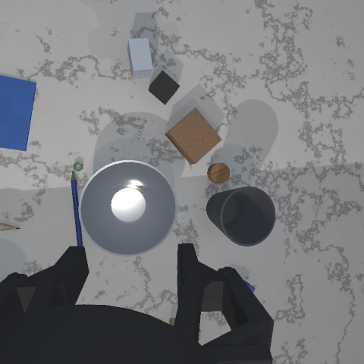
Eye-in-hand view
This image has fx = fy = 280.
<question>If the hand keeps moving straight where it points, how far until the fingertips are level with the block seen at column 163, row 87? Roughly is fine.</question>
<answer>34 centimetres in the pointing direction.</answer>
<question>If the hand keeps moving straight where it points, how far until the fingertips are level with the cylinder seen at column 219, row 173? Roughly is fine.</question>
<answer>32 centimetres in the pointing direction.</answer>
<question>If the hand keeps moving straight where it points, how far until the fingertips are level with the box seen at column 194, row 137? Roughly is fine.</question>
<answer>32 centimetres in the pointing direction.</answer>
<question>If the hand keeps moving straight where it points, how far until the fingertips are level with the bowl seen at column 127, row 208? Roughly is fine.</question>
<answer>28 centimetres in the pointing direction.</answer>
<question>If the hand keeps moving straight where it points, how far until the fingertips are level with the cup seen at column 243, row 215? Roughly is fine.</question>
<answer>30 centimetres in the pointing direction.</answer>
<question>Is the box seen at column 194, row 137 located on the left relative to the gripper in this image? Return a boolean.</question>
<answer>false</answer>
